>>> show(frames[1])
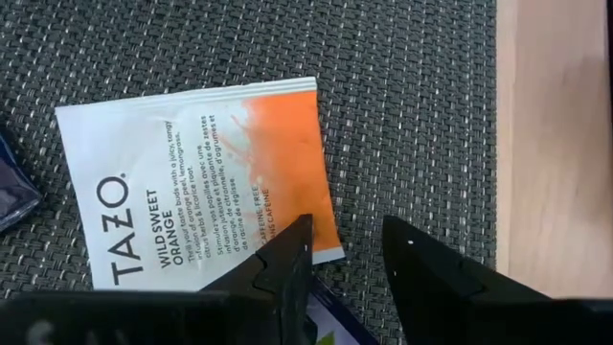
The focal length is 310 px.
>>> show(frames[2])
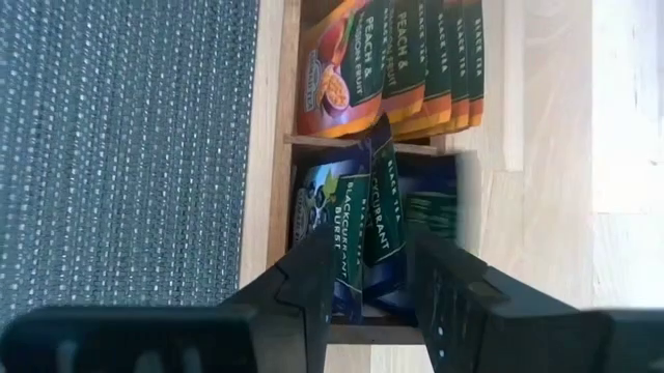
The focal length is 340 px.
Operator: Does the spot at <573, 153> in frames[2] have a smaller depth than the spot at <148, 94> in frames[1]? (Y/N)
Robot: N
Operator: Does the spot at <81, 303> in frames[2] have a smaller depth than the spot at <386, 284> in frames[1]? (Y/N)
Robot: N
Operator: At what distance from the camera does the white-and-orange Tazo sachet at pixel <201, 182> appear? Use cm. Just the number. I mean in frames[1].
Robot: 10.8
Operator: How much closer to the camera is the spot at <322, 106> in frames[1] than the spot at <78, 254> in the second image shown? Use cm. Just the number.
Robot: 5.5
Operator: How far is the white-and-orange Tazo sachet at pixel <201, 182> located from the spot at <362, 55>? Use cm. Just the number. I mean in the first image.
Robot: 8.2
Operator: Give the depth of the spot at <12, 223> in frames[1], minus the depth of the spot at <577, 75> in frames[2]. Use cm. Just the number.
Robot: -12.2
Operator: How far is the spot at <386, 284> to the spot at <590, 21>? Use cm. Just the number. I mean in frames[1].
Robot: 15.5
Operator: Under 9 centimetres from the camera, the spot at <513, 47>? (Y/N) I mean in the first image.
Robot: N
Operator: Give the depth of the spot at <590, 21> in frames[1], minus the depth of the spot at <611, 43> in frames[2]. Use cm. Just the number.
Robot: -8.0
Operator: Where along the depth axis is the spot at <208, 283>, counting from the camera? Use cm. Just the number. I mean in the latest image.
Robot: 18.3
